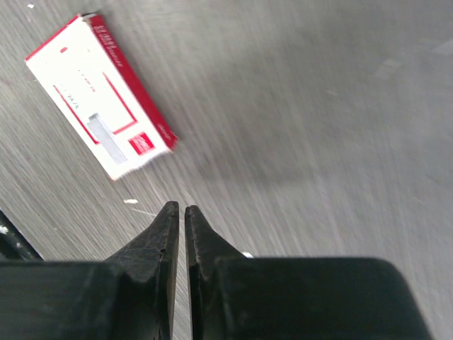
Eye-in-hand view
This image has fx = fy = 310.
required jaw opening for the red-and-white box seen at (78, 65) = 38 millimeters
